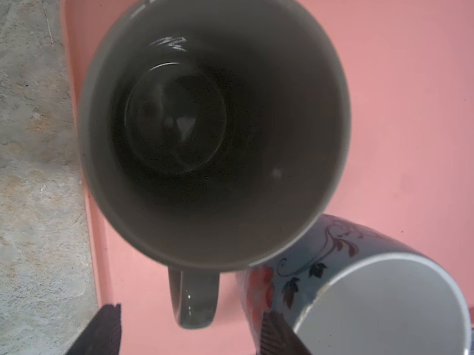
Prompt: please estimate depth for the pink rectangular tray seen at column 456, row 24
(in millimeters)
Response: 223 millimeters.

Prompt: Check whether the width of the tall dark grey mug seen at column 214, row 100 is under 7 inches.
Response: Yes.

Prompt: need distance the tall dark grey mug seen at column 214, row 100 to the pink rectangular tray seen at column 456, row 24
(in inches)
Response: 7.5 inches.

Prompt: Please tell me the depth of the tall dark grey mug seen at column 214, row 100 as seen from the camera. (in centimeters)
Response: 18.8 centimeters.

